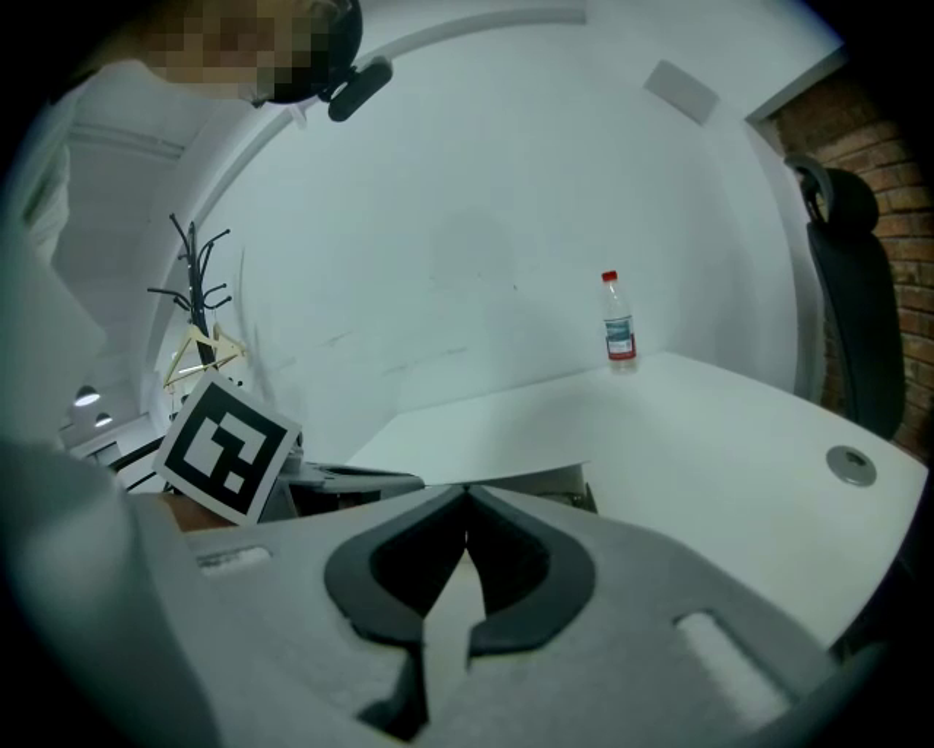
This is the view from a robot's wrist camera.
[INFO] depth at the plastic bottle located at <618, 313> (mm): 410
